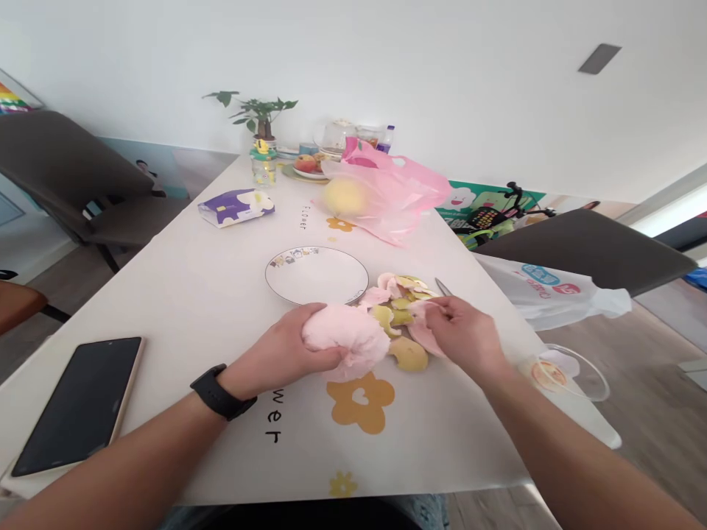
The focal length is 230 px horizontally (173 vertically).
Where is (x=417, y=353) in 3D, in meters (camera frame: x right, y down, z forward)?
(0.100, 0.189, 0.383)

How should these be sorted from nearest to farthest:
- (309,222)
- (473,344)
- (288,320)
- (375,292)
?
(473,344) < (288,320) < (375,292) < (309,222)

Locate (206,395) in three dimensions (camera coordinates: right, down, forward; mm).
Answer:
(-148, 173, 212)

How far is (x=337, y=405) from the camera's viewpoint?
307mm

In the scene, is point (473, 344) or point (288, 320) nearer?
point (473, 344)

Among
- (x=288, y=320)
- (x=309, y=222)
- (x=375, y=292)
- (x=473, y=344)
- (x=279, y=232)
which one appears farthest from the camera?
(x=309, y=222)

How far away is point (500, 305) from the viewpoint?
540 millimetres

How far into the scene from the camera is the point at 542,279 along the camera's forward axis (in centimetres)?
80.4

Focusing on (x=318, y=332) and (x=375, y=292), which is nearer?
(x=318, y=332)

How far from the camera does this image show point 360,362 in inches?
11.06

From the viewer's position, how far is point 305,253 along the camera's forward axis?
522 mm

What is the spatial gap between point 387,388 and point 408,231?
0.462 meters

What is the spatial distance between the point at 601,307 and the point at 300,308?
2.505ft

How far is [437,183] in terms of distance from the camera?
53.3 centimetres

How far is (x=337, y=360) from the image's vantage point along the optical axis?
9.99 inches

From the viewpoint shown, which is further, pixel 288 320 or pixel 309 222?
pixel 309 222

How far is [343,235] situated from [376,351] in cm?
45.4

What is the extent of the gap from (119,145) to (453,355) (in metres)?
1.917

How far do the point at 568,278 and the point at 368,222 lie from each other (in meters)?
0.637

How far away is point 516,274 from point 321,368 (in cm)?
81.9

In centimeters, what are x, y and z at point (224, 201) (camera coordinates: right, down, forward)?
(-33.6, -21.9, 55.8)

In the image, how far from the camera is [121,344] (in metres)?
0.291

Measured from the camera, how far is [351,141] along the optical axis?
2.354ft
